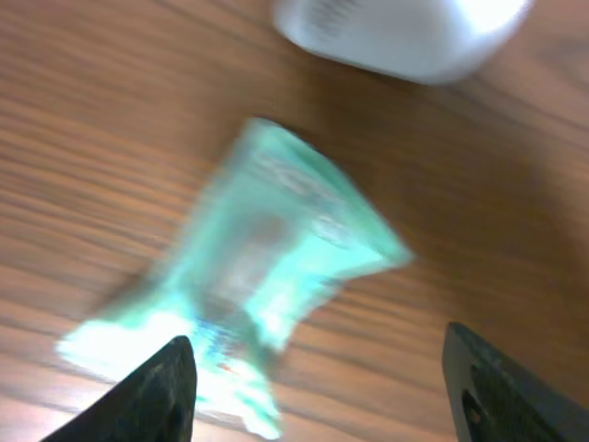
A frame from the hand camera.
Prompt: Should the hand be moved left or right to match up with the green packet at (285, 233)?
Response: Left

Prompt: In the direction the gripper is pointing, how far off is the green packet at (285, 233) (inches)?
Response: 3.8 inches

